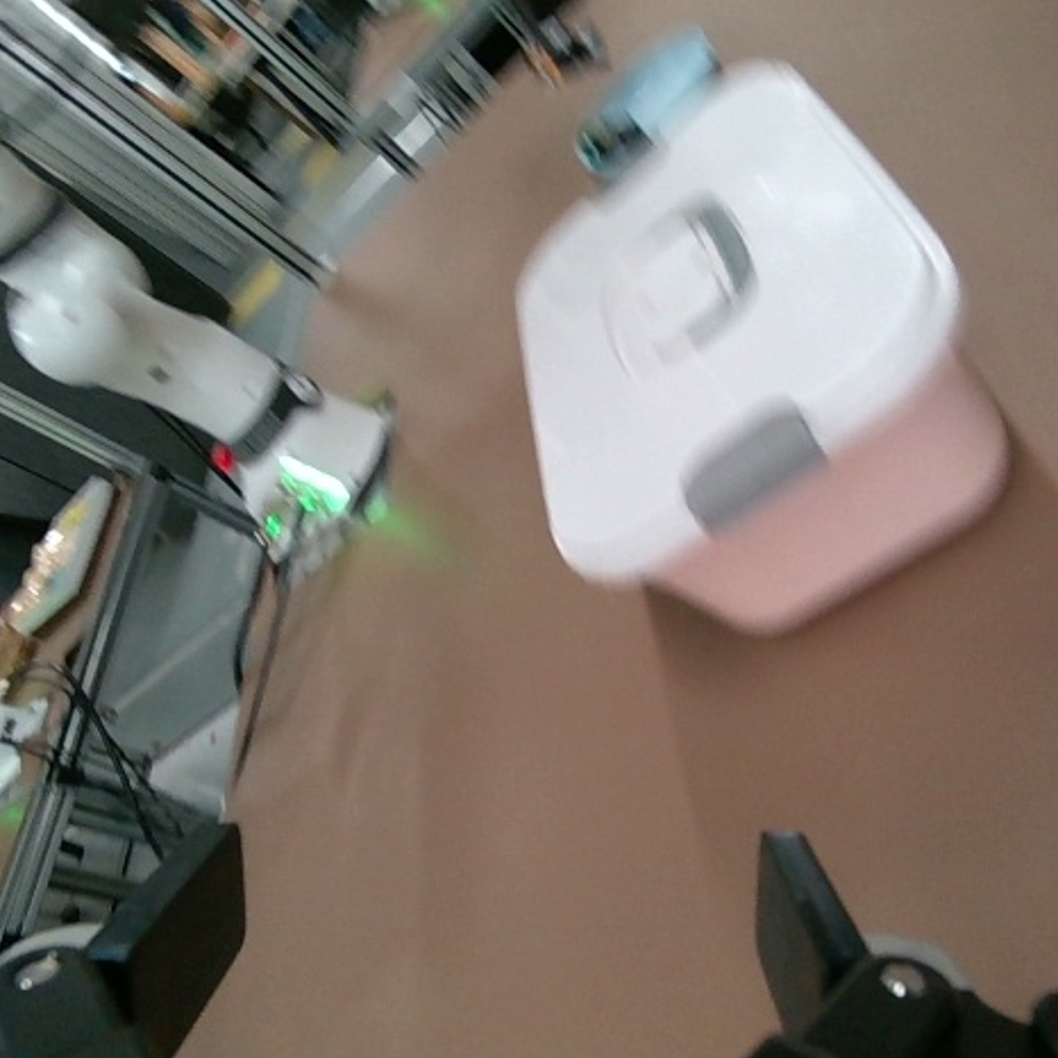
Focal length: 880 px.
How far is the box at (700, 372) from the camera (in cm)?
45.2
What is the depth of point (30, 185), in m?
0.82
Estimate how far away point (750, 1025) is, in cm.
43.4
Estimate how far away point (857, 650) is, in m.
0.49
